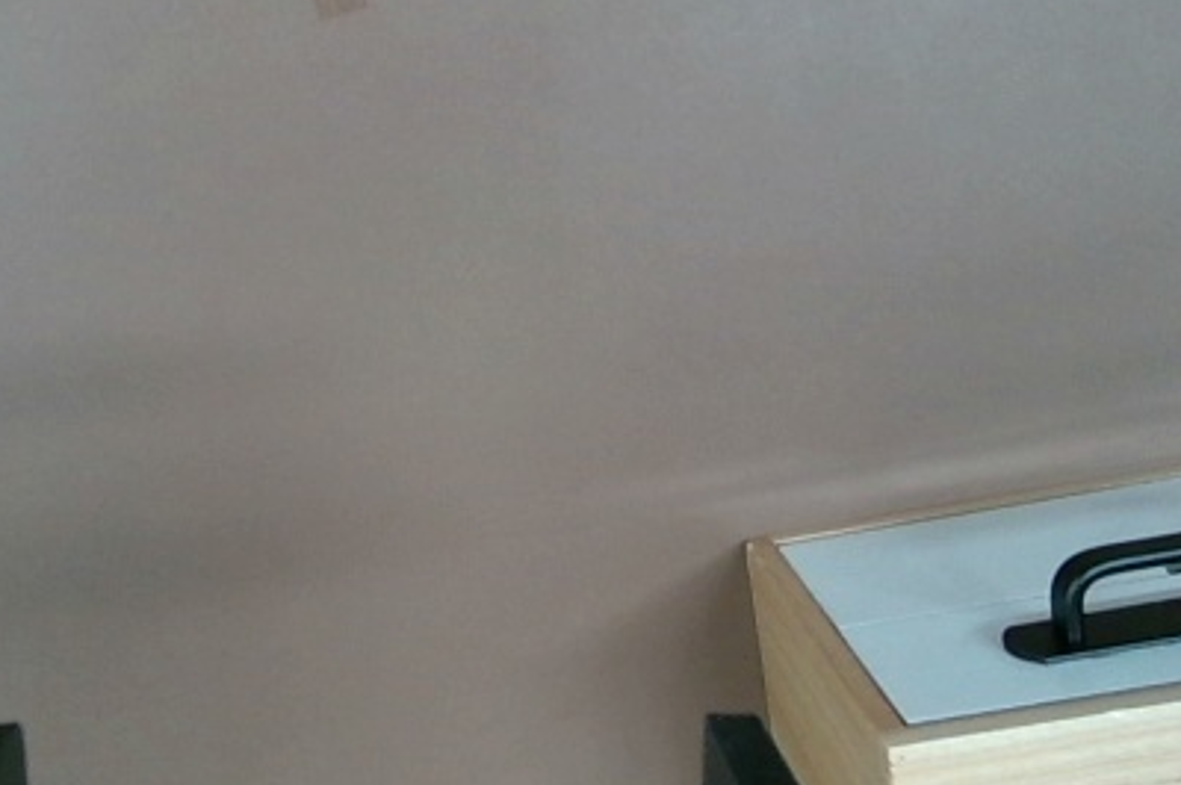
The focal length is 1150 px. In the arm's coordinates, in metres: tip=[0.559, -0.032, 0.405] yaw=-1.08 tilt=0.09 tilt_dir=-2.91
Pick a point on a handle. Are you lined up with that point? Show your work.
Handle: at (1067, 635)
Where the gripper would land: (440, 293)
Gap right in the image ≈ 0.234 m
Gap up in the image ≈ -0.107 m
Image right, in the arm's axes = (cos(yaw), sin(yaw)) = (cos(-1.08), sin(-1.08)) = (0.471, -0.882)
Image up, in the arm's axes = (-sin(yaw), cos(yaw)) = (0.882, 0.471)
Move = gap right × image right + gap up × image up = 0.234 × (0.471, -0.882) + (-0.107) × (0.882, 0.471) = (0.016, -0.257) m
Goal = tip + move = (0.559, -0.032) + (0.016, -0.257) = (0.575, -0.289) m
Length of the move = √(0.016² + (-0.257)²) = 0.257 m
Lined up (within 0.02 m)? 0.257 ≥ 0.02, so no
